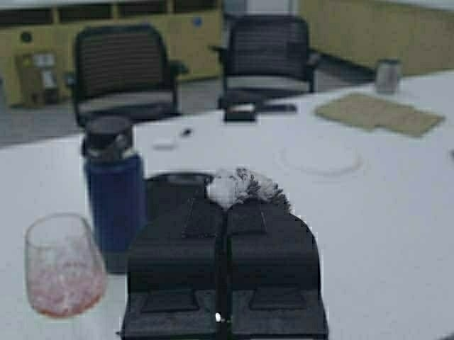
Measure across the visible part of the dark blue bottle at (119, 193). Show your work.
Physical span ≈ 7.8 cm
Edge pixels: (89, 198), (145, 190)
Span in pixels = √((145 - 89)² + (198 - 190)²) = 57 px
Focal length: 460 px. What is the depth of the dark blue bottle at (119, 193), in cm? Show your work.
Depth = focal length × physical span / span in pixels = 460 × 7.8 / 57 = 62.9 cm
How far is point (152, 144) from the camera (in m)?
1.124
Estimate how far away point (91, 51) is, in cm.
206.8
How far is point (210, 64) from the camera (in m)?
4.404
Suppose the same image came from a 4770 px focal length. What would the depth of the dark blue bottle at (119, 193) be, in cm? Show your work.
Depth = focal length × physical span / span in pixels = 4770 × 7.8 / 57 = 652.7 cm
